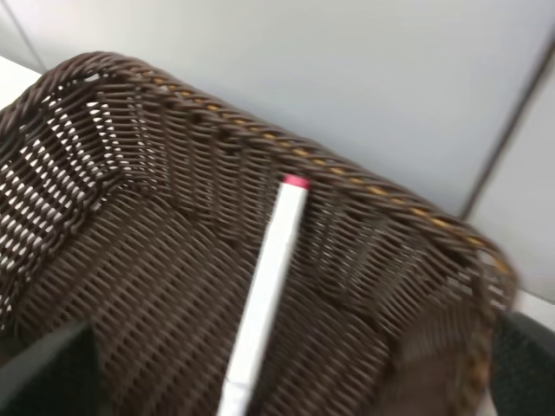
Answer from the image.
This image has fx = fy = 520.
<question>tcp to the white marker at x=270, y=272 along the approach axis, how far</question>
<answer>20.4 centimeters</answer>
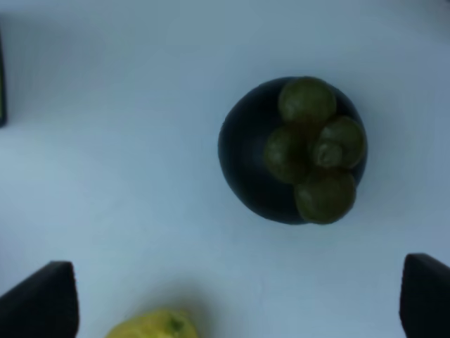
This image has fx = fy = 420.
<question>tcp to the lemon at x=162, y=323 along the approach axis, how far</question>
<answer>6.2 centimeters</answer>
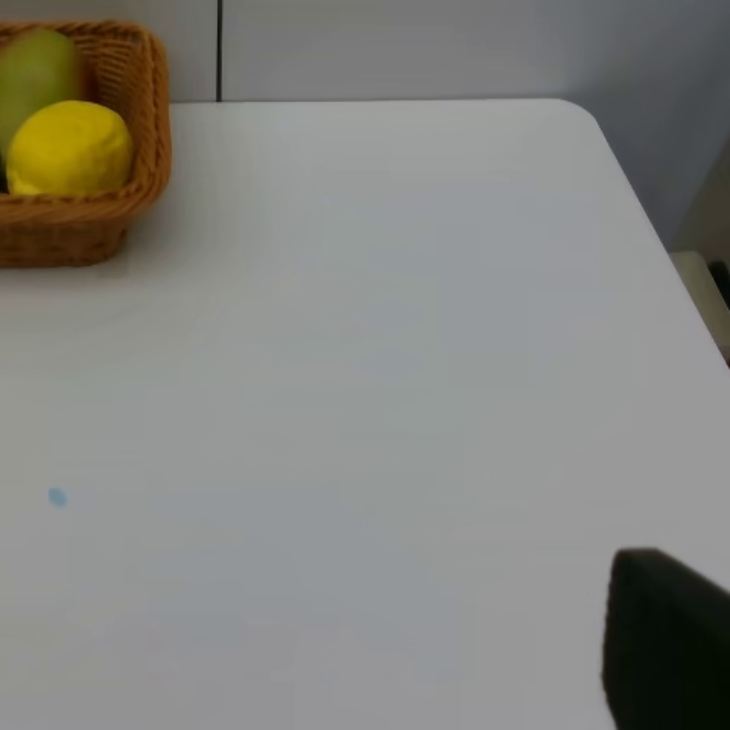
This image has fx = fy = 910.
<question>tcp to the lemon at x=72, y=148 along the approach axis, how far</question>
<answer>41.7 centimeters</answer>
